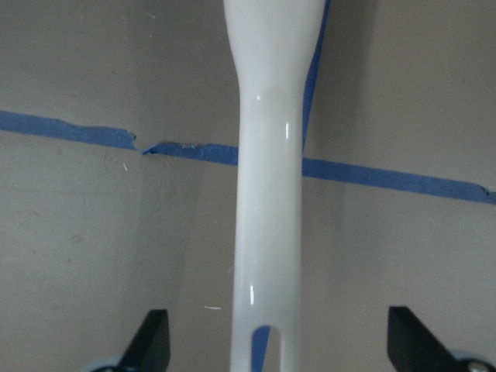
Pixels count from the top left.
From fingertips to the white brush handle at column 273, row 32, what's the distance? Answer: 11.8 cm.
